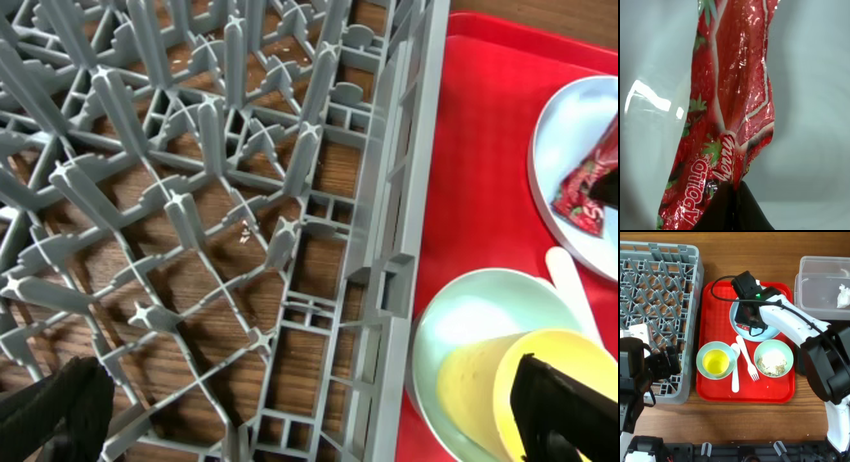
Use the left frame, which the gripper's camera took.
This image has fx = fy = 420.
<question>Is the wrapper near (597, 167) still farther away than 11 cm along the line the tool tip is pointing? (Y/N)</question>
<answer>Y</answer>
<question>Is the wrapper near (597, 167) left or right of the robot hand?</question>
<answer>Right</answer>
